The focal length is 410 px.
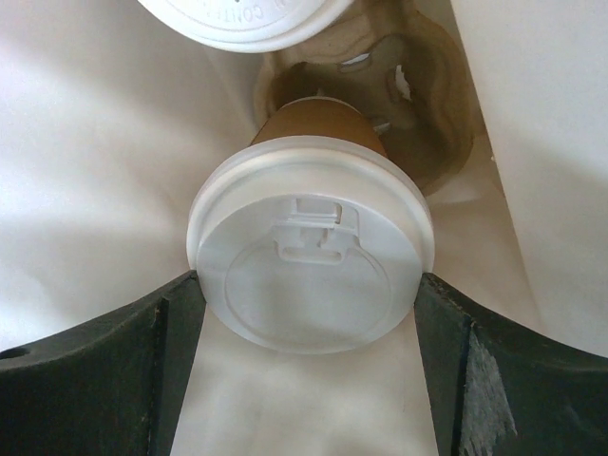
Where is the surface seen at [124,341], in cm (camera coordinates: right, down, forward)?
(-3.8, 2.4, 9.0)

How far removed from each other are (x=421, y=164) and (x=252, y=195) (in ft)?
0.436

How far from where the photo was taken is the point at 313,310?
0.486 ft

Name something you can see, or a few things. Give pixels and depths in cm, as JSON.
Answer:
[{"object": "takeout coffee cup", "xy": [312, 237], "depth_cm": 13.1}, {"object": "pulp cup carrier", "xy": [426, 119], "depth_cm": 21.5}]

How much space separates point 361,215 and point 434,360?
0.048 m

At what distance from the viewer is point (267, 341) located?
6.21 inches

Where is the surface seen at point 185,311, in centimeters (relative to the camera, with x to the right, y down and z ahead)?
(-3.6, 2.5, 12.8)

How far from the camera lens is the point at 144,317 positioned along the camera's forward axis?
0.331 feet

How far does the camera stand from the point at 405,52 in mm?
200

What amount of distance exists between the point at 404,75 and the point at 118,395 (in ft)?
0.608

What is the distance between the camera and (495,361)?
0.076m

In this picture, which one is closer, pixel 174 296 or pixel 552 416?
pixel 552 416

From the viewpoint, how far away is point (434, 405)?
119 mm

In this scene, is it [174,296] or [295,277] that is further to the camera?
[295,277]

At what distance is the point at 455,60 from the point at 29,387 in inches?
8.24

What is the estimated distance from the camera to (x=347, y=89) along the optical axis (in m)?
0.210

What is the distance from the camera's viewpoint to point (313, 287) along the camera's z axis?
14.2 centimetres
